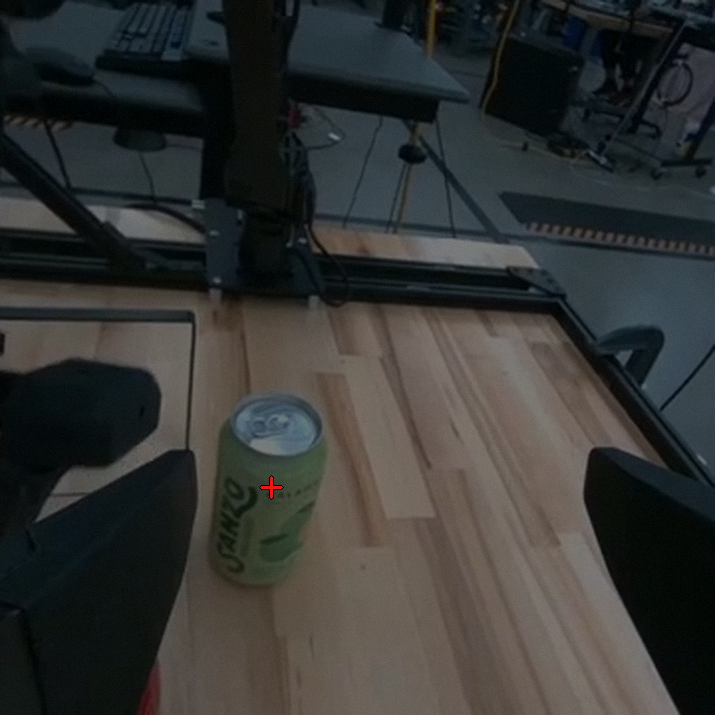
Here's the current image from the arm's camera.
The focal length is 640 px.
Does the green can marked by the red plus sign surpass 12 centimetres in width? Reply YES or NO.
NO
